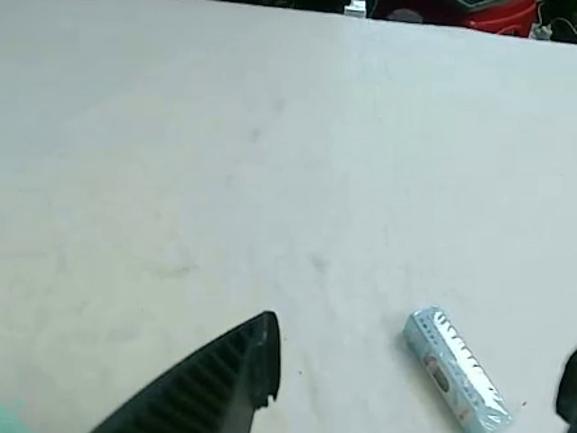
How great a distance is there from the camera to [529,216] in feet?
1.088

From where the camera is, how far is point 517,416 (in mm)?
252

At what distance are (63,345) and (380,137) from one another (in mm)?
216

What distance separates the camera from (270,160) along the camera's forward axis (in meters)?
0.341

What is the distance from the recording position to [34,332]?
255 mm

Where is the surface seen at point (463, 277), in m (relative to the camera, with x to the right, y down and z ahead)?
(0.090, 0.031, 0.297)

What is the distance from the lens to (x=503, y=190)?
344 mm

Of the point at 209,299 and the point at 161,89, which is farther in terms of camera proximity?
the point at 161,89

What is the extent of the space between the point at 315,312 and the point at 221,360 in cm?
16.6

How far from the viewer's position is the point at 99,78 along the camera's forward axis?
0.377 meters

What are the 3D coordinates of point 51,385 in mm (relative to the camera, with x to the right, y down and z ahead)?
(-95, 68, 240)

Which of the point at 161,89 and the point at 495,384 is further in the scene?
the point at 161,89

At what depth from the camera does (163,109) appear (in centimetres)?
36.2

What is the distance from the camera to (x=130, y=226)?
29.9 centimetres

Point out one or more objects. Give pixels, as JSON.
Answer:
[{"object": "blue stick", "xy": [455, 371]}]

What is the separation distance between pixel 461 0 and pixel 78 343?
0.946 m

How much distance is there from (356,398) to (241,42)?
0.272 meters
